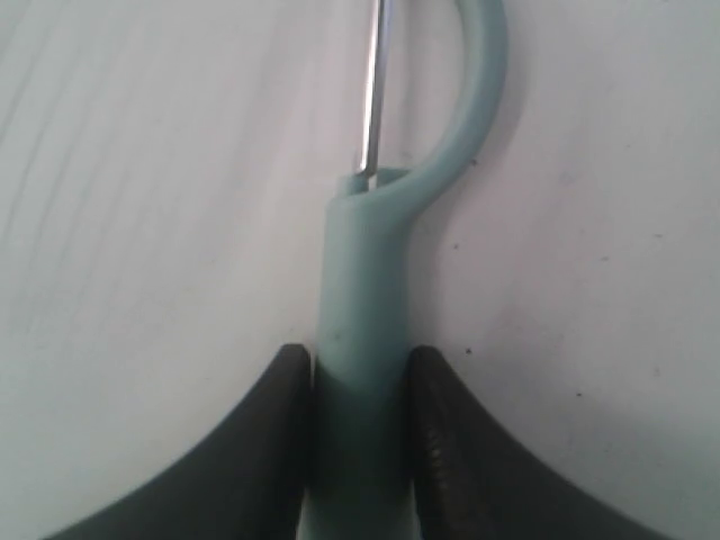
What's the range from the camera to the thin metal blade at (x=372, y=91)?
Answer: 11.7 cm
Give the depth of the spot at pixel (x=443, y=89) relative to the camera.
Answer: 11.7 cm
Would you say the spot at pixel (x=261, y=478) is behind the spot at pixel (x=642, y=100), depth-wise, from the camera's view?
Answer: No
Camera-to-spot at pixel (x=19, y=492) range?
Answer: 12.8 cm
